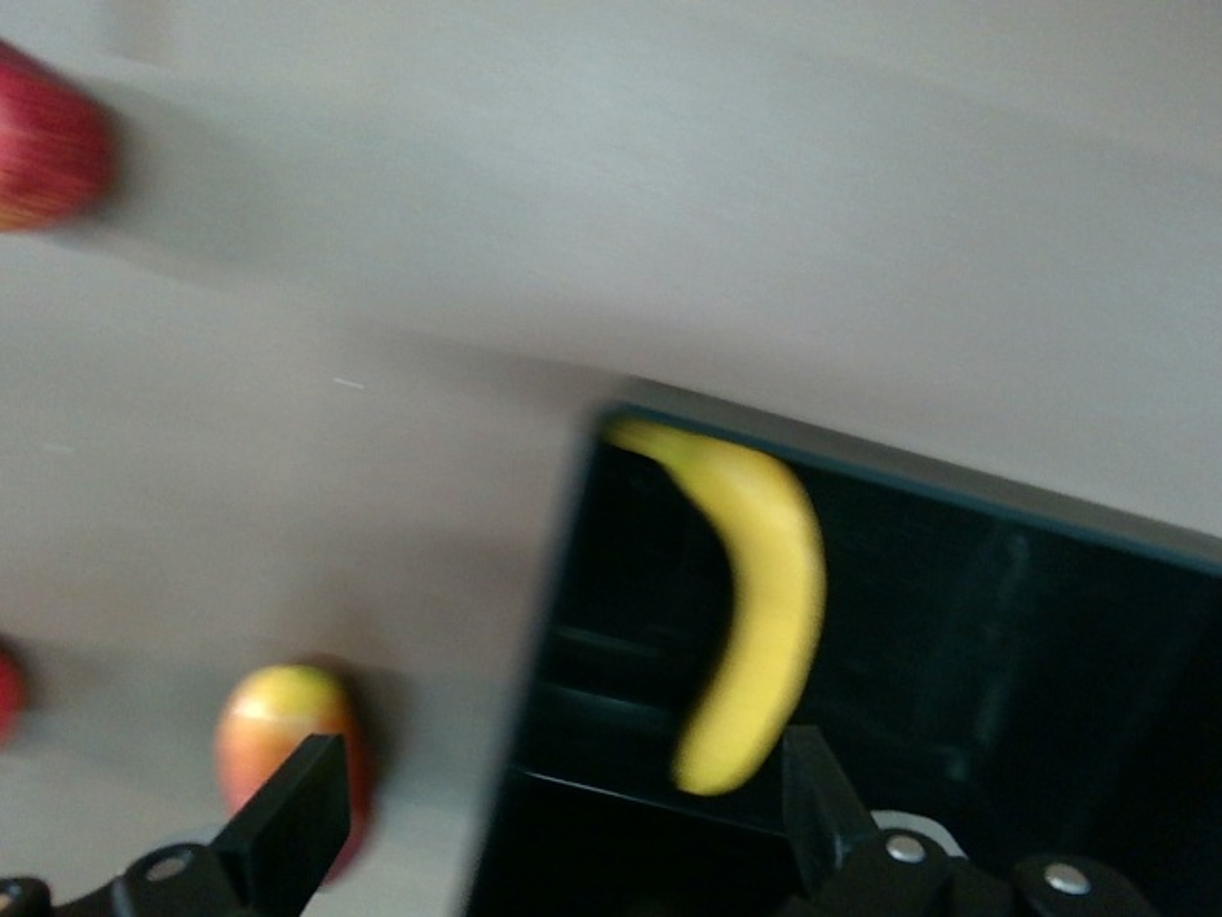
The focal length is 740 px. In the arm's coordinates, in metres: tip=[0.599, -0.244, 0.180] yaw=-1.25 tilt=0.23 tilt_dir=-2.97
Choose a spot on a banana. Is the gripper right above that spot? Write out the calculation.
Banana: pixel (757, 507)
Where the gripper would land: (607, 475)
Offset right in the image ~ 0.062 m
Offset up in the image ~ 0.000 m
Image right, in the arm's axes = (cos(yaw), sin(yaw)) = (cos(-1.25), sin(-1.25)) = (0.315, -0.949)
Image up, in the arm's axes = (-sin(yaw), cos(yaw)) = (0.949, 0.315)
Move = offset right * image right + offset up * image up = 0.062 * (0.315, -0.949) + 0.000 * (0.949, 0.315) = (0.020, -0.059) m
Goal = tip + move = (0.599, -0.244) + (0.020, -0.059) = (0.619, -0.303) m
Length of the move = sqrt(0.020**2 + (-0.059)**2) = 0.062 m
Lined up (within 0.02 m)? 0.062 >= 0.02, so no
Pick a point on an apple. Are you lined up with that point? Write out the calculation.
Apple: pixel (58, 138)
Where the gripper would land: (607, 475)
Offset right in the image ~ -0.193 m
Offset up in the image ~ 0.145 m
Image right, in the arm's axes = (cos(yaw), sin(yaw)) = (cos(-1.25), sin(-1.25)) = (0.315, -0.949)
Image up, in the arm's axes = (-sin(yaw), cos(yaw)) = (0.949, 0.315)
Move = offset right * image right + offset up * image up = -0.193 * (0.315, -0.949) + 0.145 * (0.949, 0.315) = (0.077, 0.229) m
Goal = tip + move = (0.599, -0.244) + (0.077, 0.229) = (0.676, -0.015) m
Length of the move = sqrt(0.077**2 + 0.229**2) = 0.242 m
Lined up (within 0.02 m)? 0.242 >= 0.02, so no
